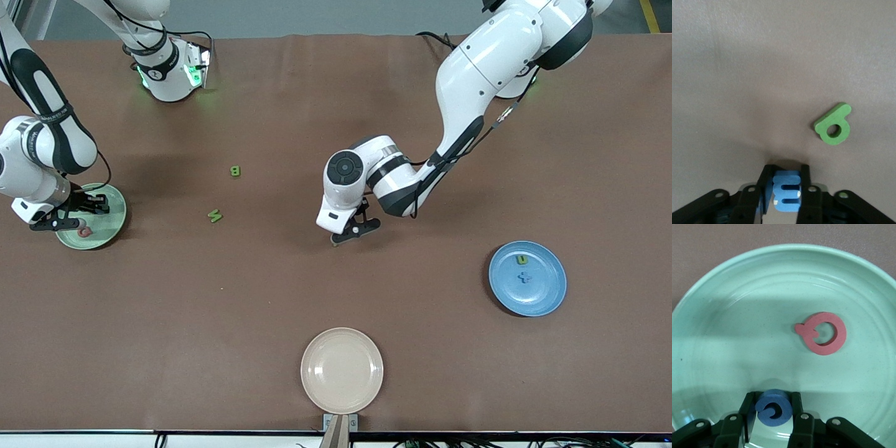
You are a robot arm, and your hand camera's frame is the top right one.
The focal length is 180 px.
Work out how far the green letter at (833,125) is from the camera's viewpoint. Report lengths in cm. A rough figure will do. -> 14 cm from the camera.
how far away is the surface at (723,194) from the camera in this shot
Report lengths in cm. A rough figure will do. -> Close to 11 cm.
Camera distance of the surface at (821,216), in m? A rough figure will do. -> The depth is 0.08 m.
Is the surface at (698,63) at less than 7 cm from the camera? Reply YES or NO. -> NO
